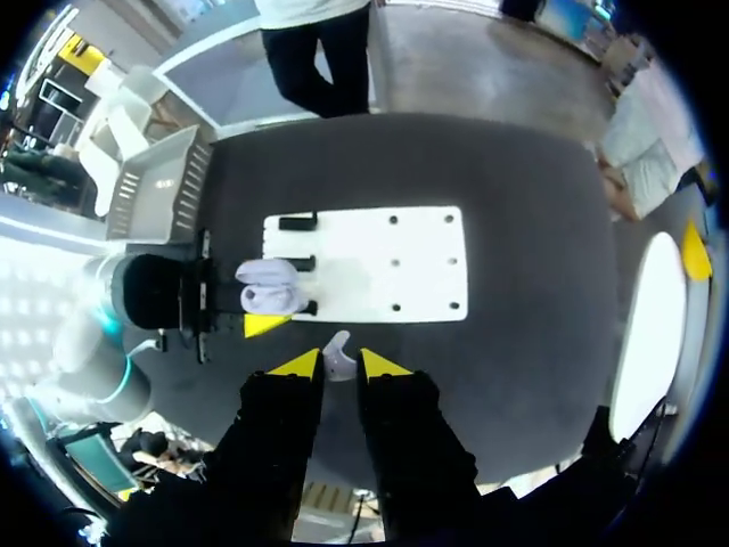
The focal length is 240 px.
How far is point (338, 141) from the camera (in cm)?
36.4
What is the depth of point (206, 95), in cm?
100.6
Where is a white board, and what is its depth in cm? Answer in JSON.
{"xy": [391, 262], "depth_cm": 32.4}
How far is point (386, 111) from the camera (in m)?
1.116
